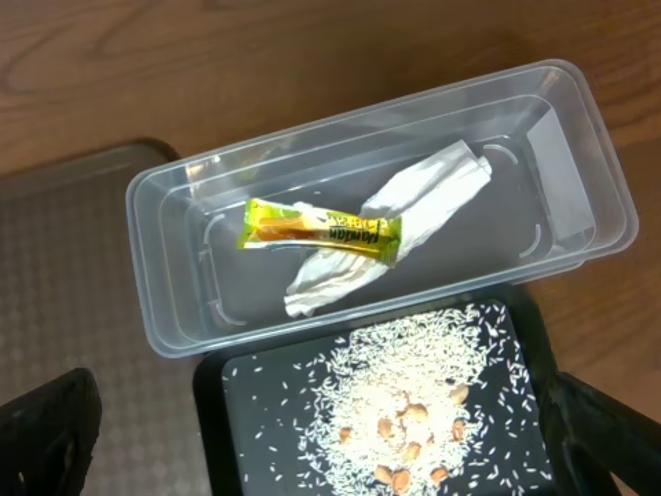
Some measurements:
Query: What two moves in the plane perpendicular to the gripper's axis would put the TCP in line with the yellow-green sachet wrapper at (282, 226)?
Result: The in-plane displacement from the gripper axis to the yellow-green sachet wrapper at (282, 226) amounts to 2.8 centimeters left and 6.8 centimeters down.
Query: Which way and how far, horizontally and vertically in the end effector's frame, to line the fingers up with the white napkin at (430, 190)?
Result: In the tool frame, pointing the fingers straight at the white napkin at (430, 190) calls for a shift of 9.3 centimeters right and 3.9 centimeters down.
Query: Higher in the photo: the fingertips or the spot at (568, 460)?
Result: In the photo, the fingertips appear higher than the spot at (568, 460).
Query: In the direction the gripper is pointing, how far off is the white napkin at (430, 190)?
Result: The fingertips would draw level with the white napkin after a forward move of 27.8 centimeters.
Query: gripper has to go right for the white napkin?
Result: Yes
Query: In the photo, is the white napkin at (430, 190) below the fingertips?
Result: No.
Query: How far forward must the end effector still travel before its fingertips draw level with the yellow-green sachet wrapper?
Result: The gripper's remaining advance to be level with the yellow-green sachet wrapper is 27.2 centimeters.
